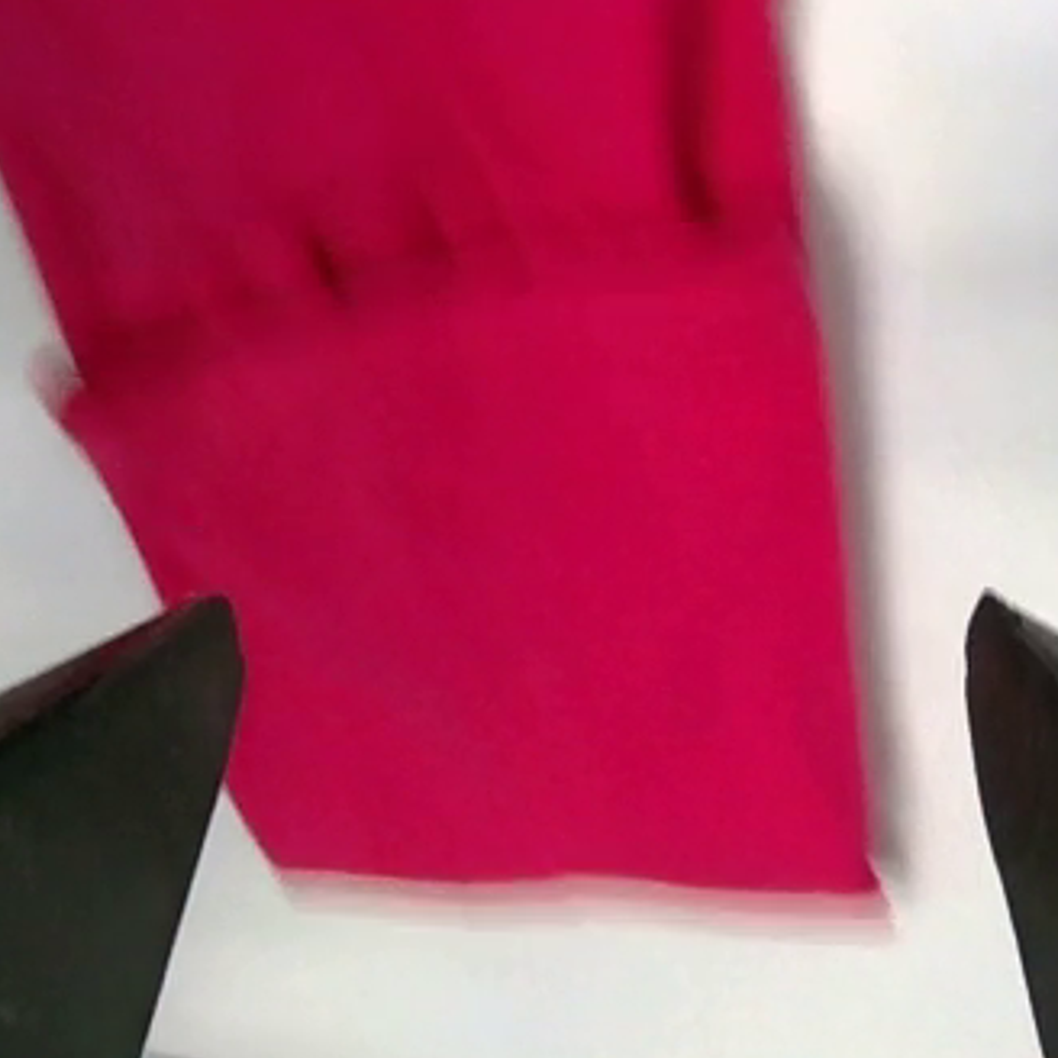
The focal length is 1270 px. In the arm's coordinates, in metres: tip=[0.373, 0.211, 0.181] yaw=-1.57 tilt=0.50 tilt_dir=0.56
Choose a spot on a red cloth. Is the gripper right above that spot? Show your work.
Red cloth: pixel (353, 14)
Going straight down, the gripper lands at: (815, 267)
Offset right in the picture ≈ -0.107 m
Offset up in the picture ≈ 0.050 m
Picture right, in the arm's axes = (cos(yaw), sin(yaw)) = (cos(-1.57), sin(-1.57)) = (0.001, -1.000)
Picture up, in the arm's axes = (-sin(yaw), cos(yaw)) = (1.000, 0.001)
Move = offset right × picture right + offset up × picture up = -0.107 × (0.001, -1.000) + 0.050 × (1.000, 0.001) = (0.050, 0.107) m
Target = tip + move = (0.373, 0.211) + (0.050, 0.107) = (0.423, 0.318) m
Length of the move = √(0.050² + 0.107²) = 0.118 m
Lined up (within 0.02 m)? 0.118 ≥ 0.02, so no
